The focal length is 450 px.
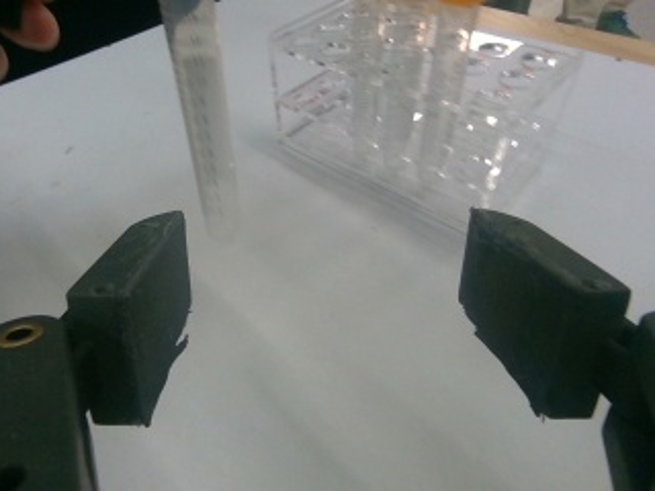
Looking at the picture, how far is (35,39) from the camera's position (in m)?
0.156

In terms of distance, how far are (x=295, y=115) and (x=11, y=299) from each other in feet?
0.720

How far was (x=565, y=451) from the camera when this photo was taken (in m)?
0.173

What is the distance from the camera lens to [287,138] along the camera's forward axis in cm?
31.7

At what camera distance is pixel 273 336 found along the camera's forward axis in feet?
0.683

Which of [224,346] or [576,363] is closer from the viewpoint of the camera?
[576,363]

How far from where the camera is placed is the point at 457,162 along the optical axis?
0.234 meters

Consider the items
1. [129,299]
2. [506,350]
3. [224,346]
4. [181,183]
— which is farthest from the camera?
[181,183]

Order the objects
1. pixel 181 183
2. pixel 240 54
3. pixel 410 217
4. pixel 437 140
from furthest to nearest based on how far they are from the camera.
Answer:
pixel 240 54, pixel 181 183, pixel 410 217, pixel 437 140

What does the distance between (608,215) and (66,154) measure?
355mm

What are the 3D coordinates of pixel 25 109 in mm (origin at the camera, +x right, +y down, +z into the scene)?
(-257, -116, 358)

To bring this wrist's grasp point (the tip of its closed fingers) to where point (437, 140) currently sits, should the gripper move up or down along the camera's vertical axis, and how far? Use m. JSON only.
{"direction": "up", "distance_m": 0.061}

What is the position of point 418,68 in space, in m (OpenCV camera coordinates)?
(0.044, -0.087, 0.222)

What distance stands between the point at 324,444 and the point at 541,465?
0.080 meters

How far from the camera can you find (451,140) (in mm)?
228

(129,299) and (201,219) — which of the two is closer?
(129,299)

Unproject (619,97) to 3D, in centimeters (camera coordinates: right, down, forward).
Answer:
(21.3, -10.9, 34.0)

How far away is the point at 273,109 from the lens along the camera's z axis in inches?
13.71

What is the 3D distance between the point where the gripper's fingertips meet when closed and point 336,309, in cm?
10.8

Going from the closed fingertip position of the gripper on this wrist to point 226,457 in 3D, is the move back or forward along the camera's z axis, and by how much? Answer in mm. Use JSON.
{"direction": "forward", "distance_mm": 59}

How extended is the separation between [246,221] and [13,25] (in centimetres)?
14.7

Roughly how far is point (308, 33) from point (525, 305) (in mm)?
239

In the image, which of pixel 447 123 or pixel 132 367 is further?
pixel 447 123

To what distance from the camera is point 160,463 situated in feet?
0.557

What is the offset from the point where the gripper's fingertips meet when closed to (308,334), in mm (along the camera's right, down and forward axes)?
(-10, 35, 96)

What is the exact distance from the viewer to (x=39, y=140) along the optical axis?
1.070ft

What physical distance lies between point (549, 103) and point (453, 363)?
23.3 cm
